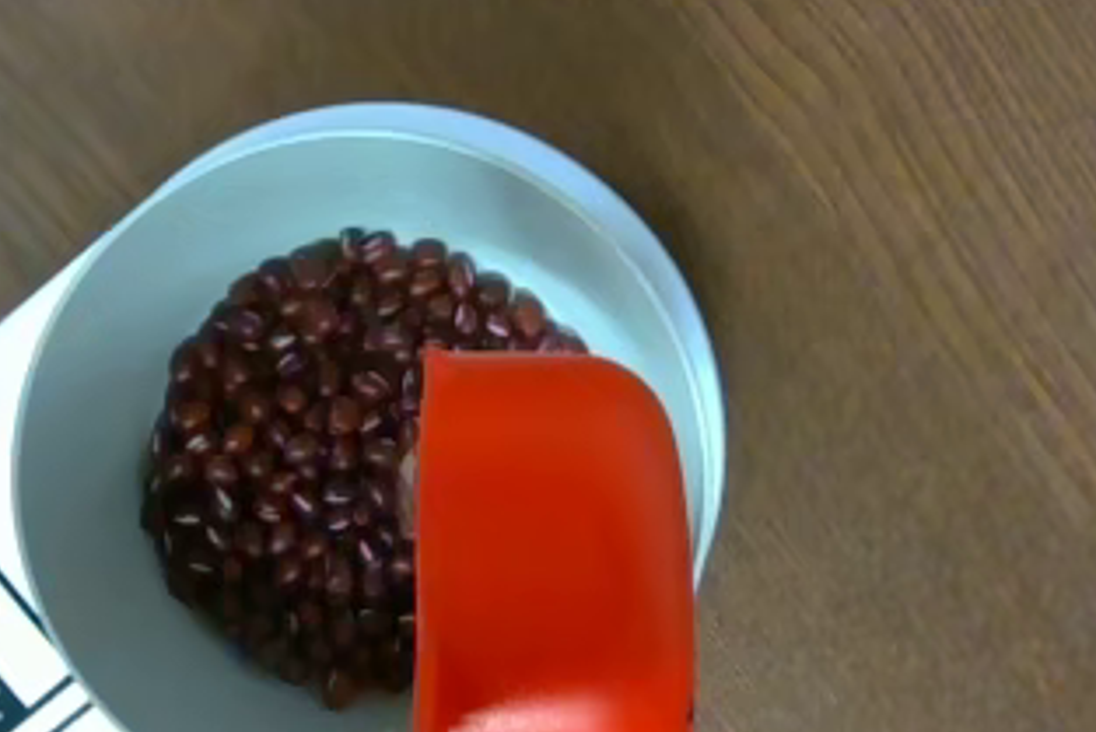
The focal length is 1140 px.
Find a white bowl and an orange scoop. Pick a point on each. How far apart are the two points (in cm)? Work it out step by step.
White bowl: at (383, 166), depth ~ 20.4 cm
Orange scoop: at (555, 516), depth ~ 10.7 cm
Difference across the image ~ 5.8 cm
Depth difference = 20.4 - 10.7 = 9.7 cm
Distance = sqrt(difference across the image**2 + depth difference**2) = sqrt(5.8**2 + 9.7**2) = 11.3 cm
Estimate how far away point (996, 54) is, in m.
0.275
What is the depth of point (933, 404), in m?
0.277
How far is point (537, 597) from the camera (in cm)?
10.5
